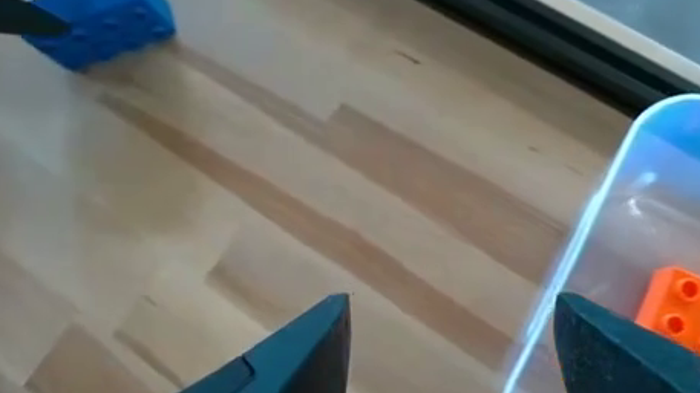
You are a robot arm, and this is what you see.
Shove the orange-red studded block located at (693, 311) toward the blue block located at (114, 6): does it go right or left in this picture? Left
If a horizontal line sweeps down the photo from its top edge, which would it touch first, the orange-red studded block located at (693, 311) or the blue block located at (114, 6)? The blue block
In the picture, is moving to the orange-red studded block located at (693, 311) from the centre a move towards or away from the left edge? Away from
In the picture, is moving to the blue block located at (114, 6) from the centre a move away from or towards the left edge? Towards
